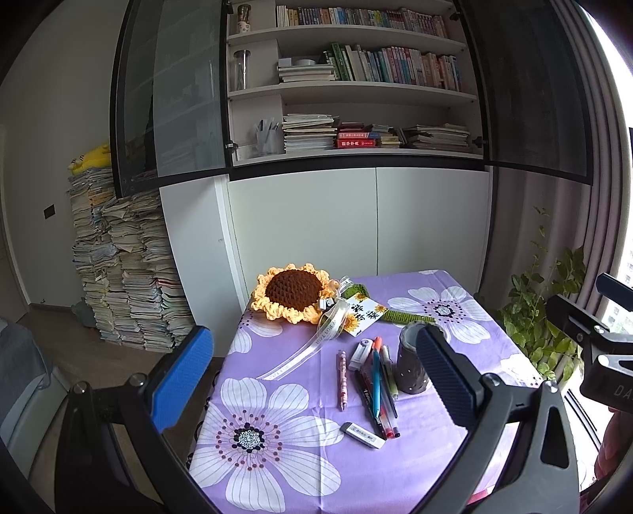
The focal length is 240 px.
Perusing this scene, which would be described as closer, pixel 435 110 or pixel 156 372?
pixel 156 372

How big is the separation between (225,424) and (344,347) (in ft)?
0.843

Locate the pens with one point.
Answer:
(377, 386)

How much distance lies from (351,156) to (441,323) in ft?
1.969

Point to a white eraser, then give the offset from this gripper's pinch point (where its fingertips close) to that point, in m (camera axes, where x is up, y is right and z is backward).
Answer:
(362, 430), offset (-0.197, 0.061, -0.133)

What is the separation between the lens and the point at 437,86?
77.5cm

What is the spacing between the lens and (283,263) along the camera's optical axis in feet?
2.938

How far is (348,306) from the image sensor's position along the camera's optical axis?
1.582 feet

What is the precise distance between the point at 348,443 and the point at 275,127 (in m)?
0.897

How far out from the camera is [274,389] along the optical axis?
1.153 feet

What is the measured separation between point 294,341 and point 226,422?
0.220 metres

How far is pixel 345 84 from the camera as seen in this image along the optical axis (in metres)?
0.700

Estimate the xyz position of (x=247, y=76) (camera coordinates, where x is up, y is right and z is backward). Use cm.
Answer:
(67.9, -26.2, -69.3)

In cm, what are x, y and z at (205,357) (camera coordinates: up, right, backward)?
(-4.6, -5.1, -9.6)

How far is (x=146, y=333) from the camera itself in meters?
1.049

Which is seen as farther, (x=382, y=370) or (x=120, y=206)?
(x=120, y=206)

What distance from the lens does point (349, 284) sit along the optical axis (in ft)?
1.878

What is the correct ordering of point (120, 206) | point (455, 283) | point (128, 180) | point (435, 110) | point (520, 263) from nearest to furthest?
point (128, 180) < point (455, 283) < point (520, 263) < point (120, 206) < point (435, 110)

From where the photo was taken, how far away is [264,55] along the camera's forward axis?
0.667 meters
